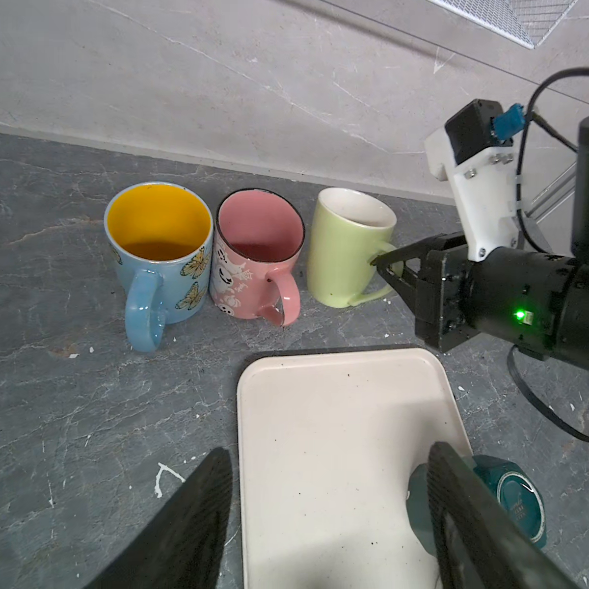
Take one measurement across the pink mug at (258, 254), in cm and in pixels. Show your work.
True span ≈ 13.2 cm
Opposite edges: (252, 318), (265, 190)
Span in pixels = √((265 − 252)² + (318 − 190)²) = 129 px
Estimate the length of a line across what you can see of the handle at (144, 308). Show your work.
True span ≈ 7.1 cm
Opposite edges: (144, 269), (144, 352)
Span in pixels = 352 − 269 = 83 px
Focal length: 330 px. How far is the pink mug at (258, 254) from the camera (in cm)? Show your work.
Depth = focal length × true span ÷ span in pixels = 330 × 13.2 ÷ 129 = 33.8 cm
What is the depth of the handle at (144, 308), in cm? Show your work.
Depth = focal length × true span ÷ span in pixels = 330 × 7.1 ÷ 83 = 28.2 cm
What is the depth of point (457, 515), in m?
0.069
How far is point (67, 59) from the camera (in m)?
0.385
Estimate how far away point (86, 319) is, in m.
0.331
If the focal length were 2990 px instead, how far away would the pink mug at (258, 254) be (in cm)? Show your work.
Depth = focal length × true span ÷ span in pixels = 2990 × 13.2 ÷ 129 = 306.0 cm
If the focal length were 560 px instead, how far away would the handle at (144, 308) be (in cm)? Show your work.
Depth = focal length × true span ÷ span in pixels = 560 × 7.1 ÷ 83 = 47.9 cm
